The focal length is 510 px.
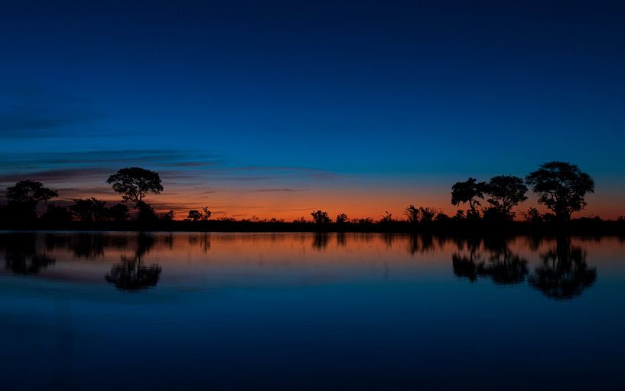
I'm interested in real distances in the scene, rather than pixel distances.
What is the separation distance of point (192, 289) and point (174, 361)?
8.35m

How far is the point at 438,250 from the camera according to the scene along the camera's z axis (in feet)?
125

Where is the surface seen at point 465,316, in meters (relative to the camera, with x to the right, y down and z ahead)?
(4.06, 3.21, 13.63)

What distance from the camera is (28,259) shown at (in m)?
27.3

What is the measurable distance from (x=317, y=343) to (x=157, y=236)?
171ft

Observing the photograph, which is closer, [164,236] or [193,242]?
[193,242]

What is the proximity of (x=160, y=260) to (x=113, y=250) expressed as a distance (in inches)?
319

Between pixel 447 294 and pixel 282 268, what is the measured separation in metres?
9.30

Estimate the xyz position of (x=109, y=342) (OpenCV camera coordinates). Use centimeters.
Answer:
(-416, 301, 1050)

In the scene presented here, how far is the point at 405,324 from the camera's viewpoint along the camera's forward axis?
12656 millimetres

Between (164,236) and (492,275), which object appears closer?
(492,275)

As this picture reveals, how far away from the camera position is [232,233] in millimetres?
69438

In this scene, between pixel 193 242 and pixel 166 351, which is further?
pixel 193 242

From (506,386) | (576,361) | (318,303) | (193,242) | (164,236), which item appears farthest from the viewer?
(164,236)

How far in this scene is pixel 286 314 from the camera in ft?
44.5

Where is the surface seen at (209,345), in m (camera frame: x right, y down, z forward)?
(-2.06, 3.02, 10.32)

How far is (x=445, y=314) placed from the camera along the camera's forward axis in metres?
14.0

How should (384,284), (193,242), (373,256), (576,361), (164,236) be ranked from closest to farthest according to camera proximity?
(576,361)
(384,284)
(373,256)
(193,242)
(164,236)

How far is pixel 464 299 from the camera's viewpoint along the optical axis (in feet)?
53.4

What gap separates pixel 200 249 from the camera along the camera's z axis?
3606 centimetres

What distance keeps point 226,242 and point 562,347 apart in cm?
3699

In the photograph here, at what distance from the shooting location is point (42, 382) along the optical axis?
318 inches

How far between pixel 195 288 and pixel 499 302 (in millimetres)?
9936
